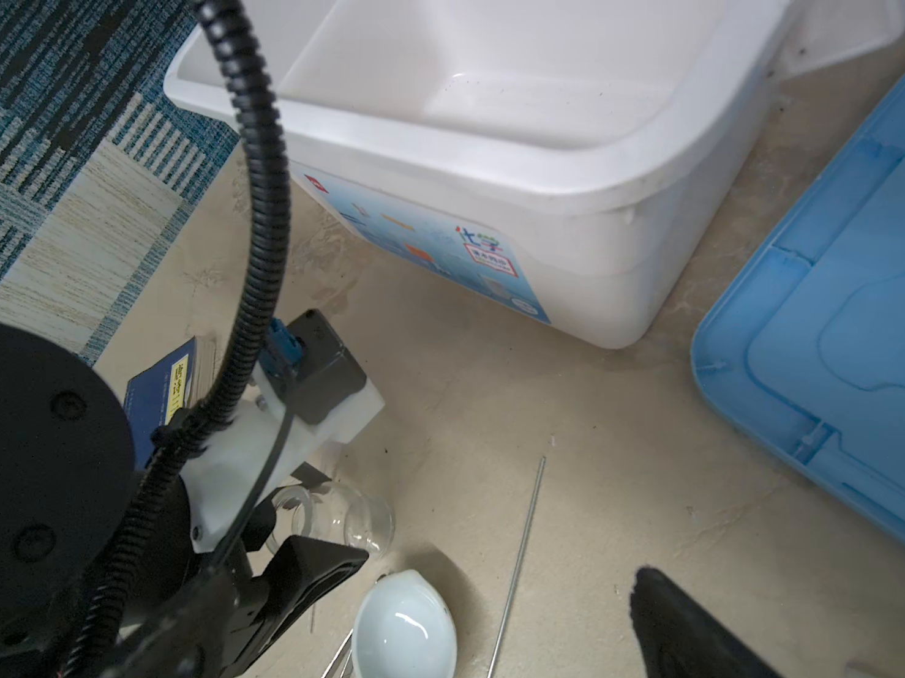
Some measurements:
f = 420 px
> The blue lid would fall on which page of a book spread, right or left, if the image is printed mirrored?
Left
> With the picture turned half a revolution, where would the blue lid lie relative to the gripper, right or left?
Left
